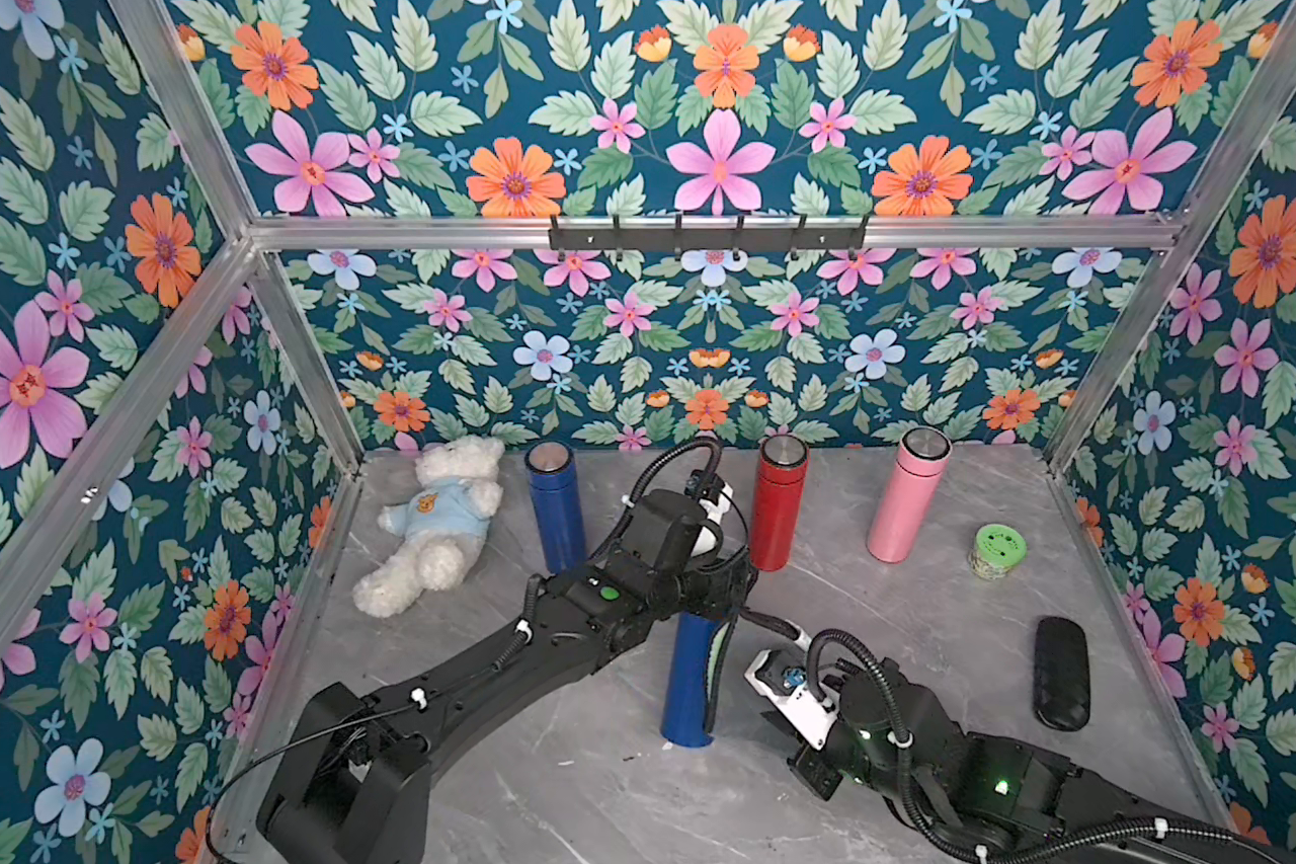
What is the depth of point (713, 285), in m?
1.03
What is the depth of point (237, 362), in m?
0.97
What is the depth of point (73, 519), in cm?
66.4
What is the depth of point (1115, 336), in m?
1.07
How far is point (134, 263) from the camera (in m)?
0.78
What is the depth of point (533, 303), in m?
1.05
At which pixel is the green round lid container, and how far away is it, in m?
(997, 548), 1.045 m
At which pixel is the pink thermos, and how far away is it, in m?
(923, 452), 0.933 m
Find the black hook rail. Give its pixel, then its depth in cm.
(616, 239), 93.6 cm
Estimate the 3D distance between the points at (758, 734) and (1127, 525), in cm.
71.6
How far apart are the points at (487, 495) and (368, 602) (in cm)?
21.0
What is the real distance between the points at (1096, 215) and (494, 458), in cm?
86.9
